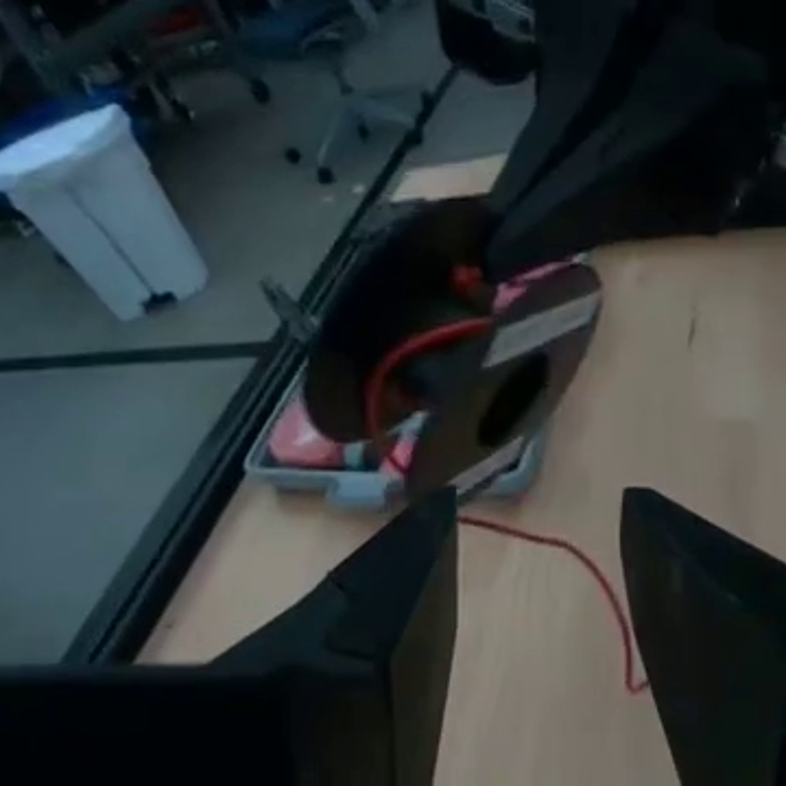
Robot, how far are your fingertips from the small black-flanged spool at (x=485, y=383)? 1.8 in.
